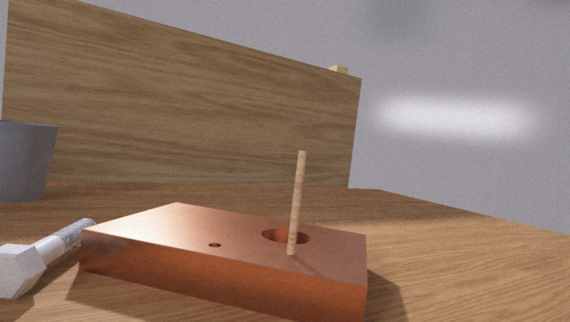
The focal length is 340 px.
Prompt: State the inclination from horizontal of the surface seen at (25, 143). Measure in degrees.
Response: 82 degrees

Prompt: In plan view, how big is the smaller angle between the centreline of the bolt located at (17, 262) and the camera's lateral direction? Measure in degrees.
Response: 84 degrees

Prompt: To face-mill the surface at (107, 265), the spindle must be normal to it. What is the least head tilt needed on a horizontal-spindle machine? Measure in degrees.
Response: 0 degrees

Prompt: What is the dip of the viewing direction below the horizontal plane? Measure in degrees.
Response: 3 degrees

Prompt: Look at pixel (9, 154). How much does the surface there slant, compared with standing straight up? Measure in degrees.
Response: 8 degrees

